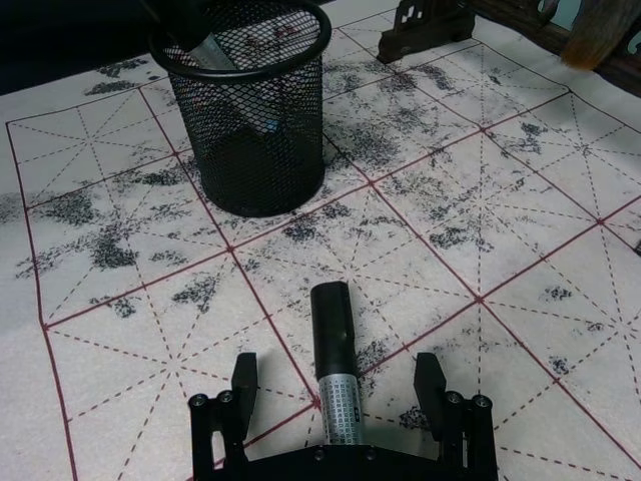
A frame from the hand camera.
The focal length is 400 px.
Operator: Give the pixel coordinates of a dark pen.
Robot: [191, 34]
